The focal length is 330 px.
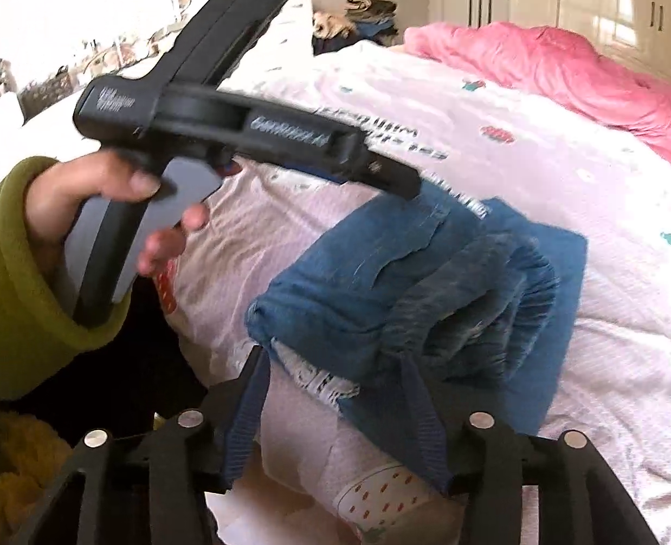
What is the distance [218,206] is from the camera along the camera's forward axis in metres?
0.331

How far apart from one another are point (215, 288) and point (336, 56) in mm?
806

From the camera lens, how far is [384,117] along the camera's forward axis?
1.513 feet

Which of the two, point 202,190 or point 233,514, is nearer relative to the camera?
point 202,190

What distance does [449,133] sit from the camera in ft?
1.394

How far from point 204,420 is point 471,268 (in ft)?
0.483

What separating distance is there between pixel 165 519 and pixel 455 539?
6.68 inches

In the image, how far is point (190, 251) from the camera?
0.292 meters

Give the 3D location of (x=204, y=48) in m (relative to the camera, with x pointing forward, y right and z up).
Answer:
(0.106, -0.054, 0.092)

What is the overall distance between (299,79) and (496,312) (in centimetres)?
66.3

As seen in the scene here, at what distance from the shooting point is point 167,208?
14.0 centimetres

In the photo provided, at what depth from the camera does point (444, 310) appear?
153mm

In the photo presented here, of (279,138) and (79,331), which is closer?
(279,138)

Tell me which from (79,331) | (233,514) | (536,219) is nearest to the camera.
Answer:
(79,331)

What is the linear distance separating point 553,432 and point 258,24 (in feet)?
0.851

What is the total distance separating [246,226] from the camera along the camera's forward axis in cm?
30.1

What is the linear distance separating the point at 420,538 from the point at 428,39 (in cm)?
112.1

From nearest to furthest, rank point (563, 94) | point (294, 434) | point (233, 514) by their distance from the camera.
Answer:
point (294, 434), point (233, 514), point (563, 94)

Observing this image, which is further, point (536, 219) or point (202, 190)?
point (536, 219)

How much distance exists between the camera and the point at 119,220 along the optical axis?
0.132 meters

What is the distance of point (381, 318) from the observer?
16.9cm

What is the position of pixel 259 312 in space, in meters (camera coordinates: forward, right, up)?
(0.193, -0.045, -0.024)

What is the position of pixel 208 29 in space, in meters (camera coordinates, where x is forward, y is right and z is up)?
(0.105, -0.053, 0.102)
